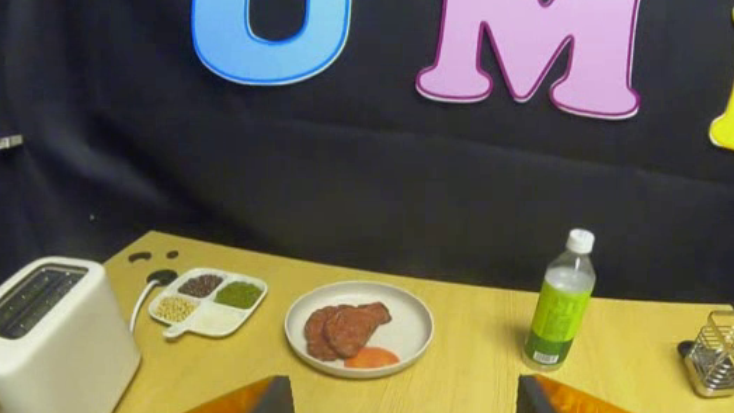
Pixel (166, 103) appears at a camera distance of 31.6 inches.
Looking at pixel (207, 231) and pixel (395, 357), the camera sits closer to pixel (395, 357).
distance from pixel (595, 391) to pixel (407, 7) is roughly 26.3 inches
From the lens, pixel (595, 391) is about 18.5 inches away.
